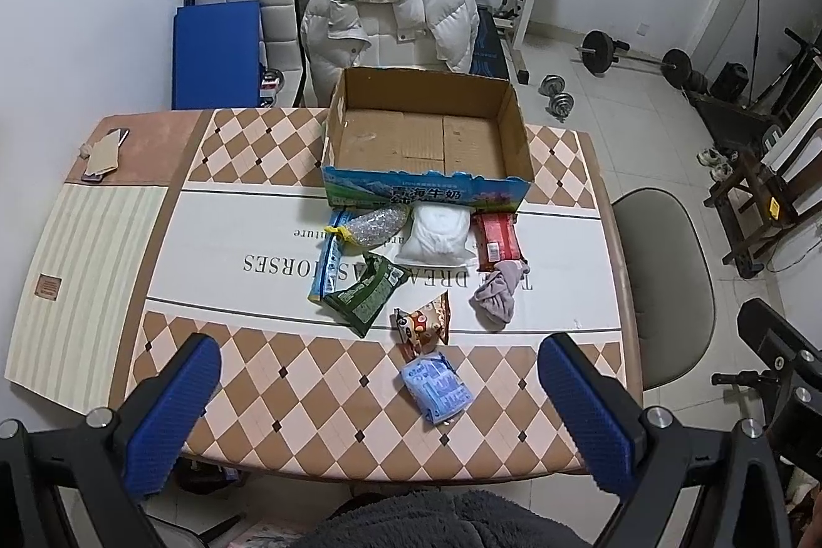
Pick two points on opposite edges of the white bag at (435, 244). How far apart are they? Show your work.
Actual size ~ 9.9 cm
Opposite edges: (433, 267), (441, 204)
Size in the image = sqrt((441 - 433)**2 + (267 - 204)**2) = 64 px
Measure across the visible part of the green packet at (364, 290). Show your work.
Actual size ~ 10.8 cm
Opposite edges: (344, 317), (388, 260)
Size in the image = sqrt((388 - 344)**2 + (317 - 260)**2) = 72 px
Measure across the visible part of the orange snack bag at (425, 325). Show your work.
Actual size ~ 7.5 cm
Opposite edges: (399, 334), (450, 317)
Size in the image = sqrt((450 - 399)**2 + (334 - 317)**2) = 54 px
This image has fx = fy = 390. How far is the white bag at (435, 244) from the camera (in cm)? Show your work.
Distance = focal length * actual size / size in the image = 390 * 9.9 / 64 = 60.3 cm
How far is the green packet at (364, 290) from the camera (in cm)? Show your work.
Distance = focal length * actual size / size in the image = 390 * 10.8 / 72 = 58.5 cm
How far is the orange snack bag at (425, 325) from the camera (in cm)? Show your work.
Distance = focal length * actual size / size in the image = 390 * 7.5 / 54 = 54.2 cm
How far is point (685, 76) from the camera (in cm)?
192.7
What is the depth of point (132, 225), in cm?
62.2
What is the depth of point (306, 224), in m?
0.631
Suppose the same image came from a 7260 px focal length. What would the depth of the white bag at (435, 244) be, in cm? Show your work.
Distance = focal length * actual size / size in the image = 7260 * 9.9 / 64 = 1123.0 cm
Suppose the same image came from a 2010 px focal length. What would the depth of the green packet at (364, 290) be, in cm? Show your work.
Distance = focal length * actual size / size in the image = 2010 * 10.8 / 72 = 301.5 cm
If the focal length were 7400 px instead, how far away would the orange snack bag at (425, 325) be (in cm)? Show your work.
Distance = focal length * actual size / size in the image = 7400 * 7.5 / 54 = 1027.8 cm
